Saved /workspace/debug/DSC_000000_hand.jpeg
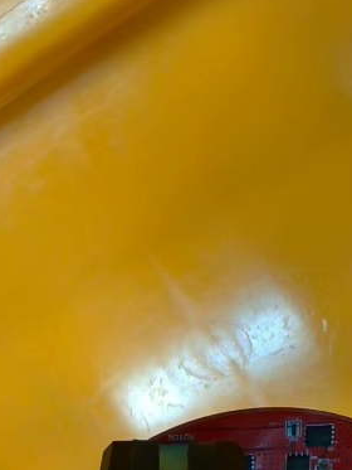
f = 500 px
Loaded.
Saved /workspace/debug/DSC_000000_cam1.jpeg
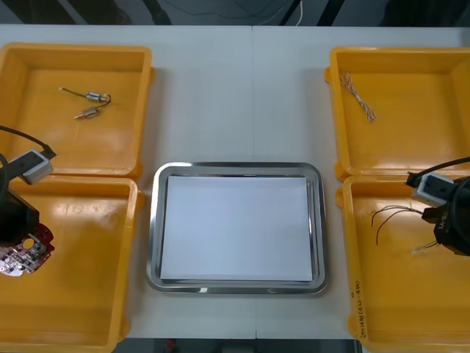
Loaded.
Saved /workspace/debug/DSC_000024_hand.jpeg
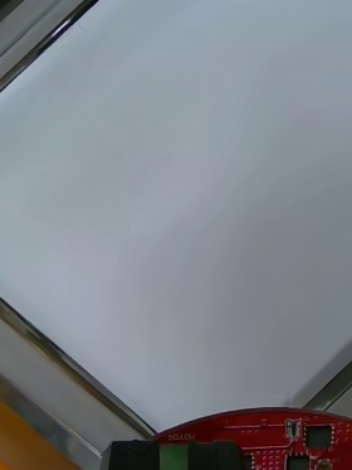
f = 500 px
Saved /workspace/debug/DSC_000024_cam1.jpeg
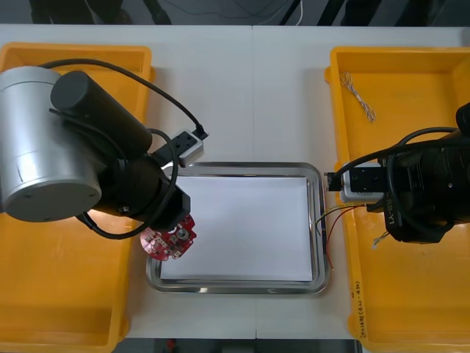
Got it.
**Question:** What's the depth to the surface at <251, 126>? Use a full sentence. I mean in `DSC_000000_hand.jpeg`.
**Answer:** The depth of the surface at <251, 126> is 7.0 in.

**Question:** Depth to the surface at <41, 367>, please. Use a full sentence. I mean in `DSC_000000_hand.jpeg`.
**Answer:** The surface at <41, 367> lies at roughly 8.5 in from the camera.

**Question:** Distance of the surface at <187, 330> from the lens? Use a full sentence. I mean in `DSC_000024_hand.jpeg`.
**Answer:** The depth of the surface at <187, 330> is 9.3 in.

